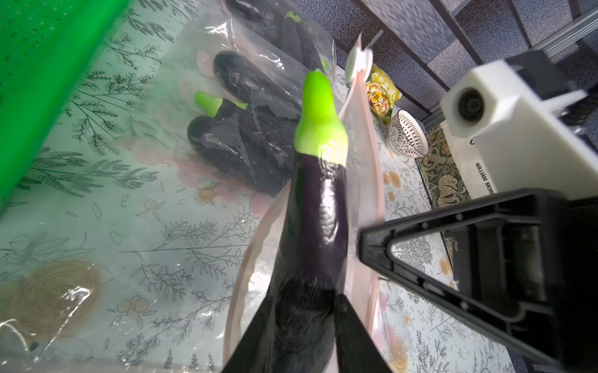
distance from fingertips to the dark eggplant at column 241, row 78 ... 24 cm
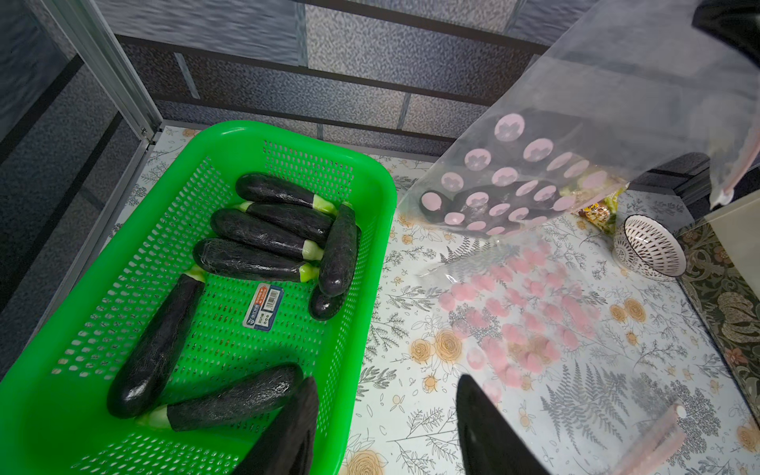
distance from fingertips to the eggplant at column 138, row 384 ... 29 cm
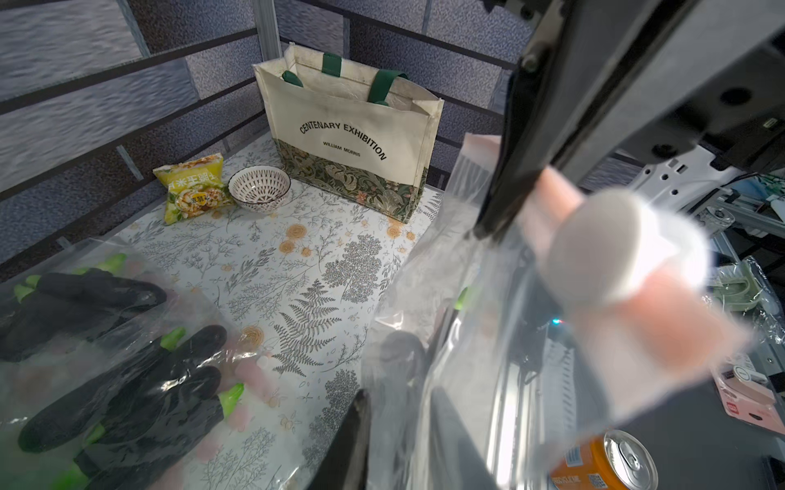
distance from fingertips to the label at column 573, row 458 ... 37 cm
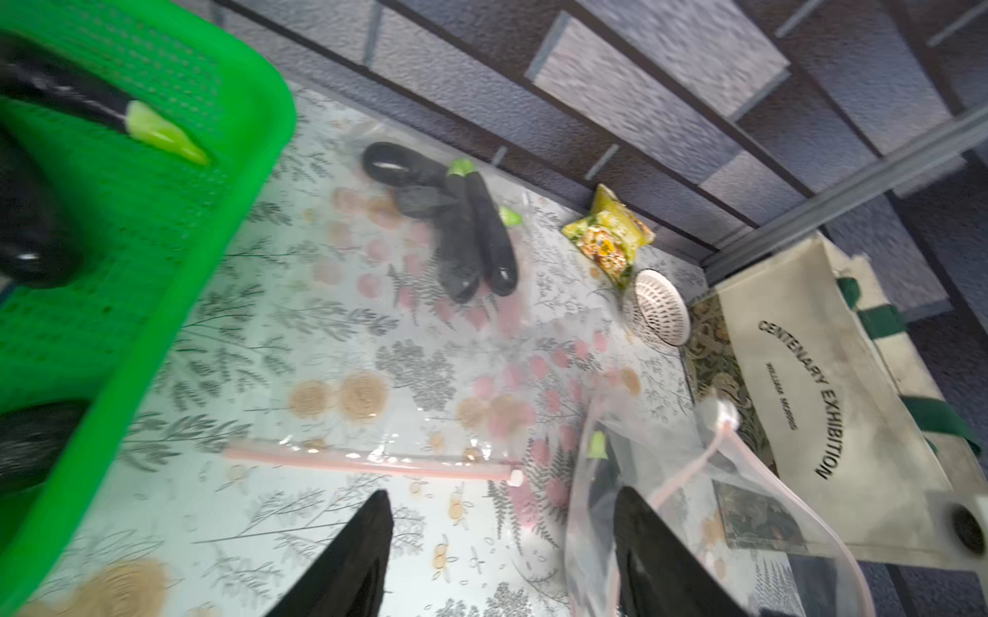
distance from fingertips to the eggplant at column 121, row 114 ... 39 cm
